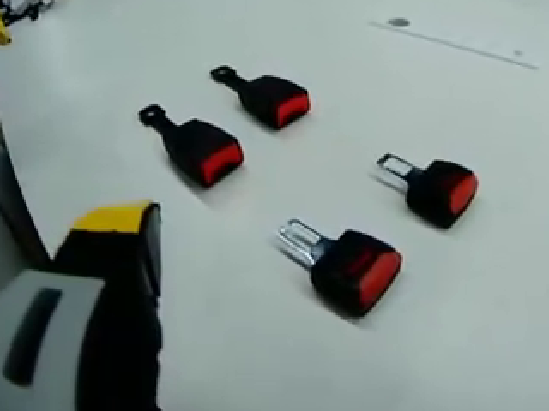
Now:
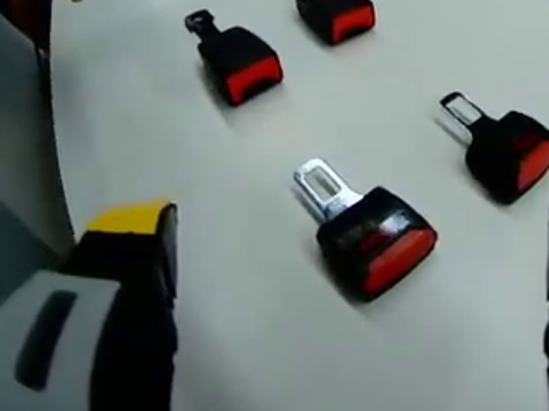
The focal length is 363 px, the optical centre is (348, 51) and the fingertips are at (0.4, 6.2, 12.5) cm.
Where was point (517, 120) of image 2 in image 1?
[440, 167]
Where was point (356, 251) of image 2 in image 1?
[347, 276]
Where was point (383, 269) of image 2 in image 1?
[370, 286]
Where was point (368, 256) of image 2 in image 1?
[357, 278]
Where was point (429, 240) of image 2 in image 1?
[397, 262]
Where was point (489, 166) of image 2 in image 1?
[426, 203]
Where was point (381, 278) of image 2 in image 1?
[370, 294]
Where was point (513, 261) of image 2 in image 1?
[463, 272]
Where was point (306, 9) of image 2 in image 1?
[247, 100]
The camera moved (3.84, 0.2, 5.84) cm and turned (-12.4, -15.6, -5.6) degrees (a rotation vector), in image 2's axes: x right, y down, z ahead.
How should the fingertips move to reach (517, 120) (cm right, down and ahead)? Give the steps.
In image 1: (440, 167)
Lens distortion: too large to triangulate
Depth by eye ≈ 20.8 cm
Right of the camera ≈ 10.6 cm
Down from the camera ≈ 4.3 cm
From the fingertips = (right, down, depth) - fingertips = (10.6, 4.3, 20.8) - (0.4, 6.2, 12.5) = (10.2, -1.9, 8.3) cm
Would the fingertips close on that exact spot? no
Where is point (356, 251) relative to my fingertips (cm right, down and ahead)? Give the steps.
In image 1: (347, 276)
Lens distortion: too large to triangulate
Depth by eye ≈ 15.2 cm
Right of the camera ≈ 0.4 cm
Down from the camera ≈ 9.4 cm
From the fingertips = (right, down, depth) - fingertips = (0.4, 9.4, 15.2) - (0.4, 6.2, 12.5) = (0.0, 3.2, 2.7) cm
Would the fingertips close on that exact spot? no
